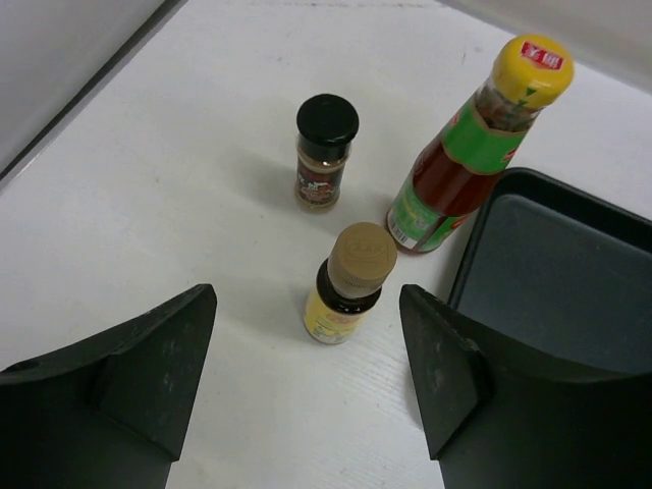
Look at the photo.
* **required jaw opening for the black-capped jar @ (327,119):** 3.6 cm
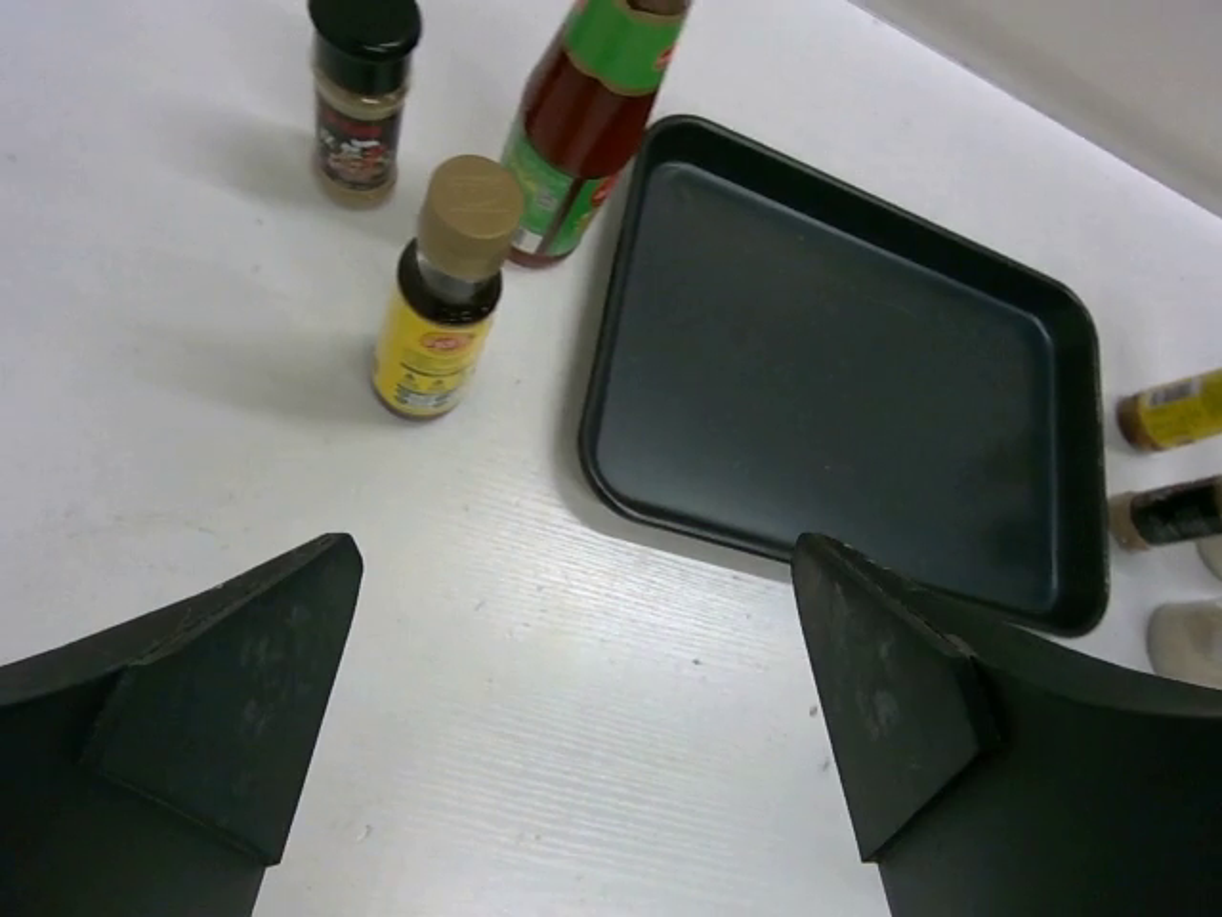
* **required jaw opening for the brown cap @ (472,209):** 2.5 cm
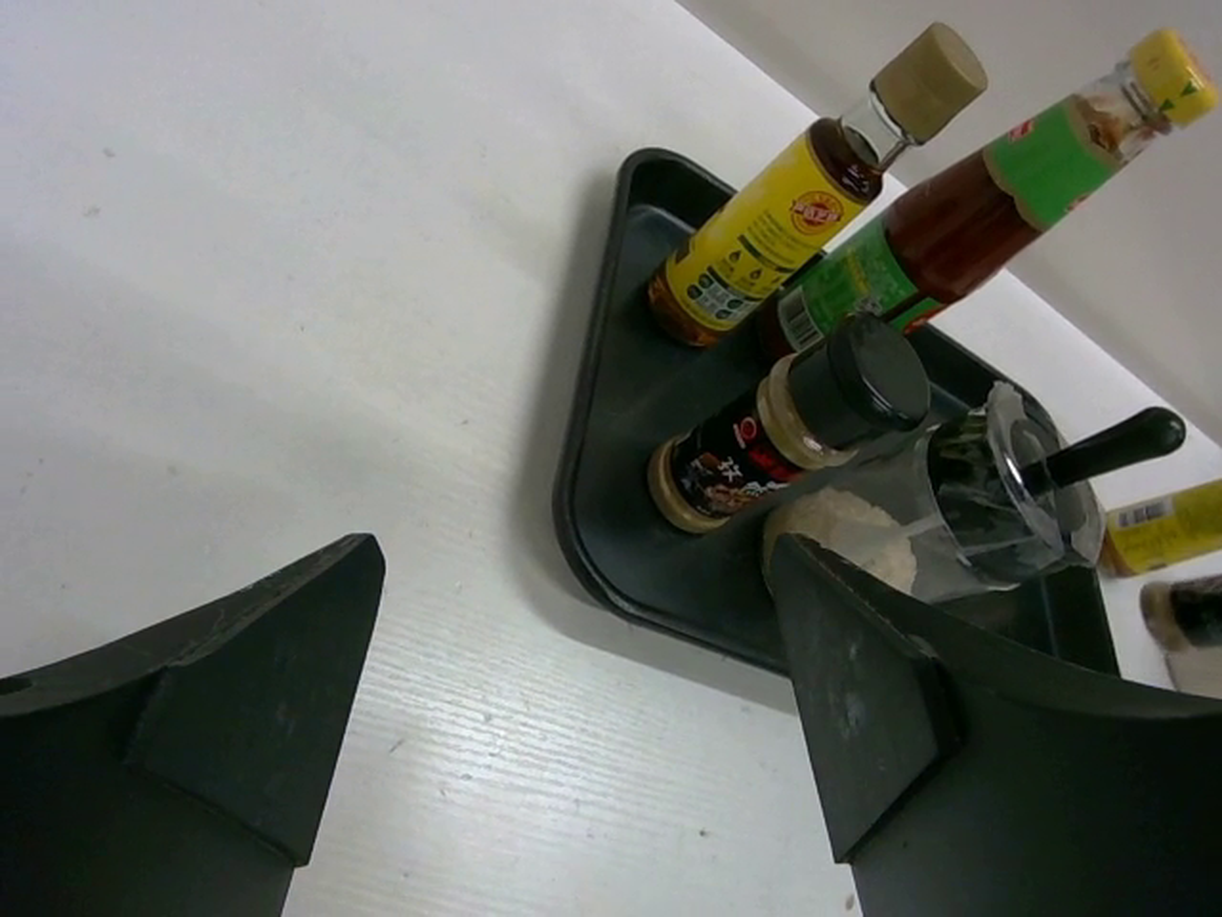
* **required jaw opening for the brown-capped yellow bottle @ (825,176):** 3.6 cm
